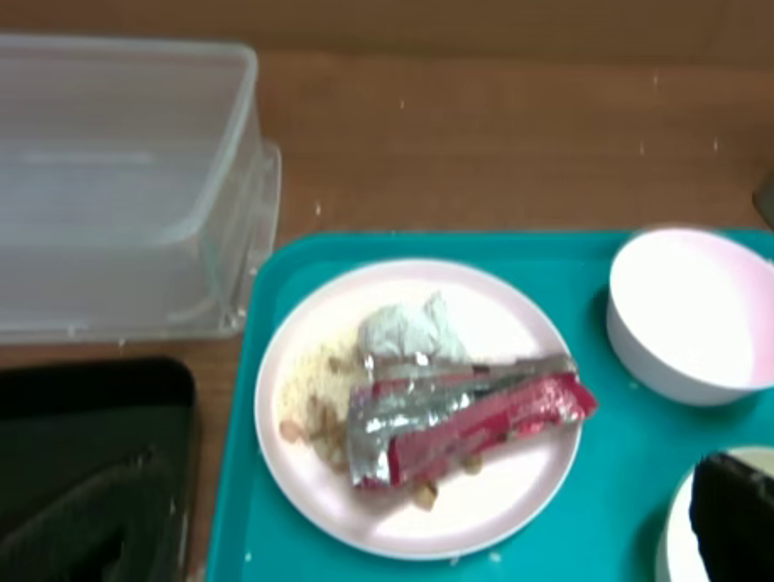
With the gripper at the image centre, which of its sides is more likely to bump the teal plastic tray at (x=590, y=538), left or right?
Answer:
Right
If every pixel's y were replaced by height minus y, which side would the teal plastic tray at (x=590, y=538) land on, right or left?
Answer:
Right
